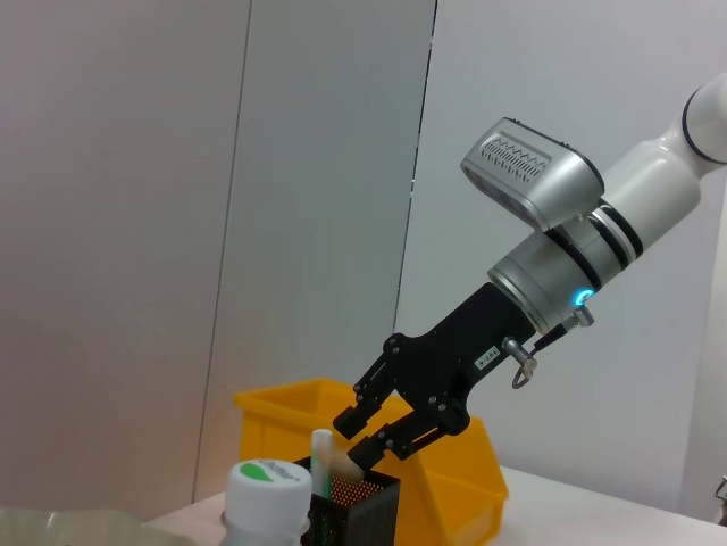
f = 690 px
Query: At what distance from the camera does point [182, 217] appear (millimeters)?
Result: about 594 mm
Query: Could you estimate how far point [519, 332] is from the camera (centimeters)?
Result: about 45.6 cm
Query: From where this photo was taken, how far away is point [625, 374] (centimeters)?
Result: about 89.0 cm
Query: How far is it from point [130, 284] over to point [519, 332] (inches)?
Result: about 12.1 in
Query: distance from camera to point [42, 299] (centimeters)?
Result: about 48.9 cm
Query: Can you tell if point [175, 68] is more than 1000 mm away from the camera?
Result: no
